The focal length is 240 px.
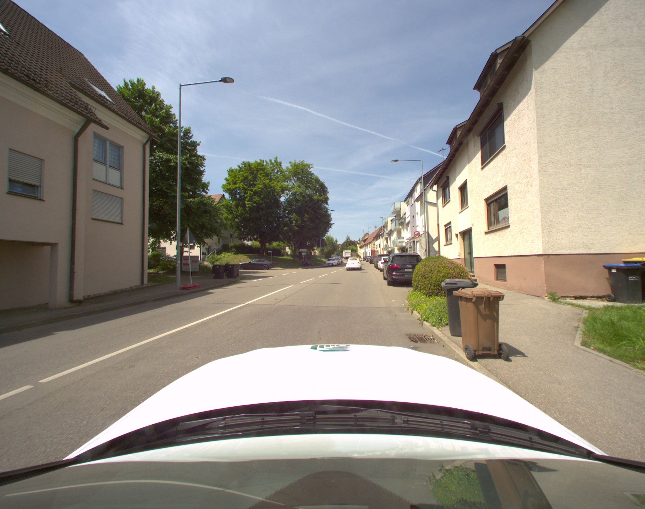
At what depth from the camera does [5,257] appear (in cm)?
830

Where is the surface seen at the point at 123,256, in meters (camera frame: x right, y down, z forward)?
(-10.54, 0.17, 12.49)

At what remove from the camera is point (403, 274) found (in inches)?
458

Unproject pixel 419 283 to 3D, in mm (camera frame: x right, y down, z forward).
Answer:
(2711, 896, 7105)

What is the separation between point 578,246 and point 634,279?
1214mm

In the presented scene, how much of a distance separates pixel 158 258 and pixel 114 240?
12541 mm

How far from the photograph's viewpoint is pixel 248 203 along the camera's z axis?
34.1 m

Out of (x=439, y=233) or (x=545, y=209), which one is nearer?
(x=545, y=209)

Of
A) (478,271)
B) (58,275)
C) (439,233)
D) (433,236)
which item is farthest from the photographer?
(433,236)

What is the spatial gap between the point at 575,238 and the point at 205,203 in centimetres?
1946

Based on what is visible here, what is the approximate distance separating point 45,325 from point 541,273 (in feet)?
41.3

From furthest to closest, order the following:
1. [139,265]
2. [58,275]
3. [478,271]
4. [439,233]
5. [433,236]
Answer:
[433,236] → [439,233] → [139,265] → [478,271] → [58,275]

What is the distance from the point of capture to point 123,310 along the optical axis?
7.32 meters

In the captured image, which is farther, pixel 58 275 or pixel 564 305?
pixel 58 275

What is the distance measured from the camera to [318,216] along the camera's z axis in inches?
1599

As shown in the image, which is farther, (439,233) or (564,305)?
(439,233)

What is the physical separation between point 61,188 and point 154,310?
5.91 metres

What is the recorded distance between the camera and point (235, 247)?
40695 mm

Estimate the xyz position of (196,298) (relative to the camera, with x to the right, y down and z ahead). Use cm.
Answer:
(-497, 172, 919)

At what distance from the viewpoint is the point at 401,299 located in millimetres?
8458

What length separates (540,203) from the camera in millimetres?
6568

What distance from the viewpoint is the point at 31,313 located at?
7.42 m

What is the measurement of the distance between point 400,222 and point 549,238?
103ft
